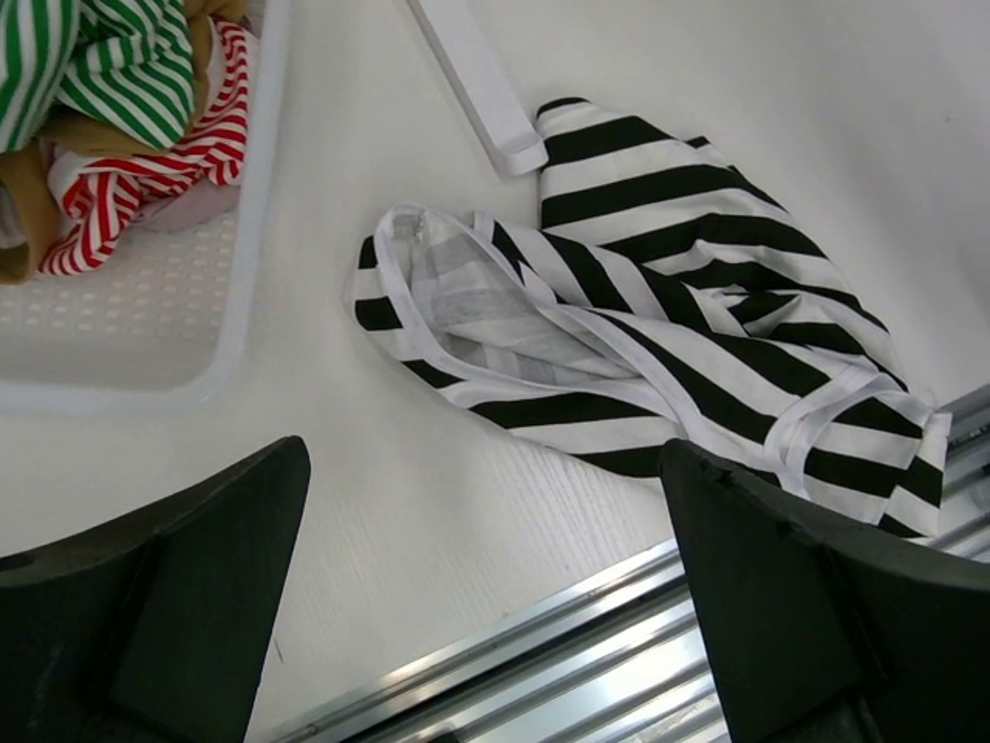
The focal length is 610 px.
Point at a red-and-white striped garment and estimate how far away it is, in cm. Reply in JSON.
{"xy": [104, 192], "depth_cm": 30.2}
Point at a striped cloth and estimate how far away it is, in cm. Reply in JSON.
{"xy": [669, 308], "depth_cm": 37.4}
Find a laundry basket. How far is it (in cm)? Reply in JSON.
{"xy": [139, 333], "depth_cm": 37.7}
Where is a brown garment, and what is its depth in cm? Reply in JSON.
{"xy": [22, 169], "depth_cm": 28.8}
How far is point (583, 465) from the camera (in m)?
0.394
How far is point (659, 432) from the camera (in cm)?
36.2
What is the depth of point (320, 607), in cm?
37.2
